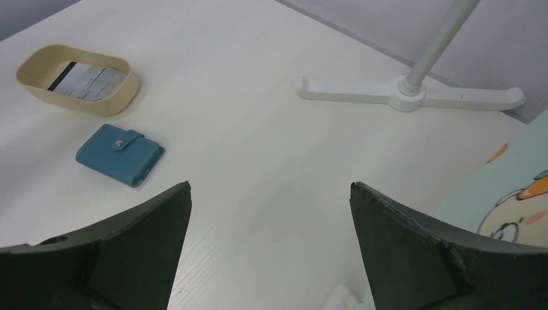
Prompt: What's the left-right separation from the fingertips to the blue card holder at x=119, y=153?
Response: Left: 22.4 cm.

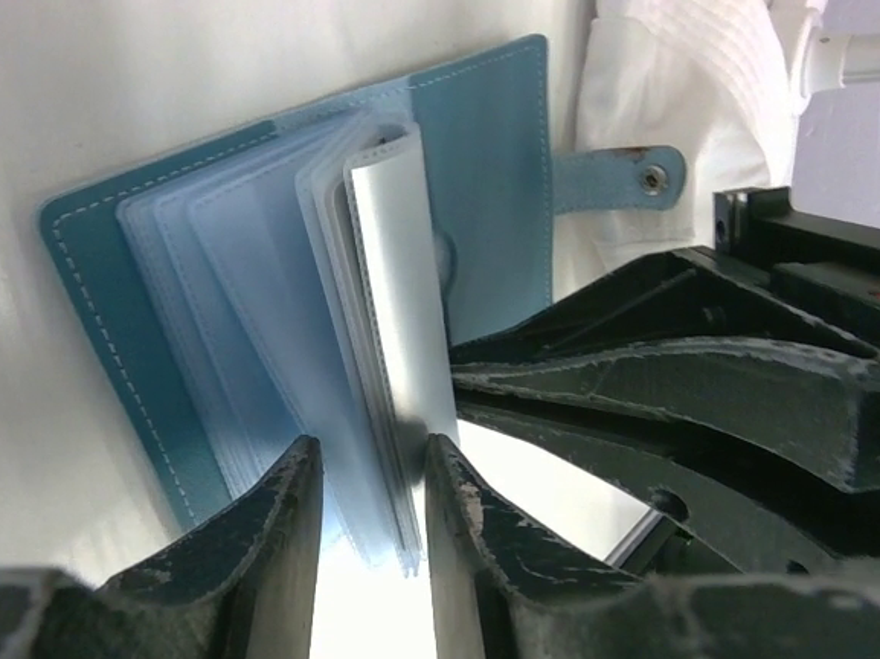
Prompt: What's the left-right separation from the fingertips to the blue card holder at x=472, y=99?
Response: Right: 2.9 cm.

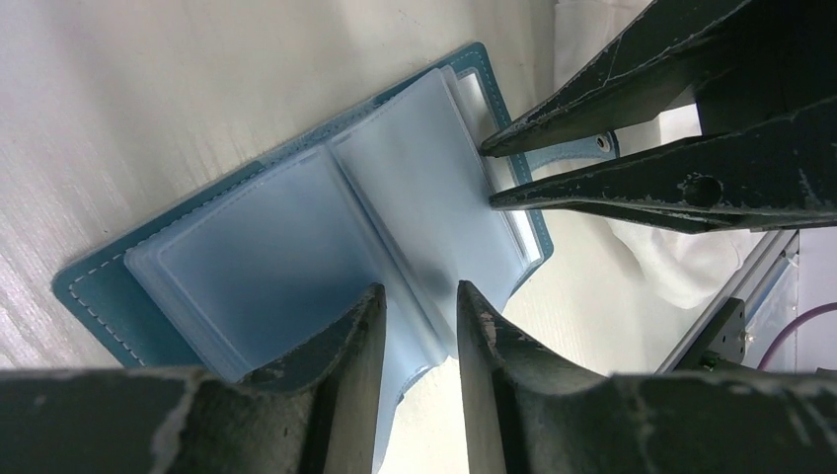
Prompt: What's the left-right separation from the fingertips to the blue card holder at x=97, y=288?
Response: Left: 8.1 cm.

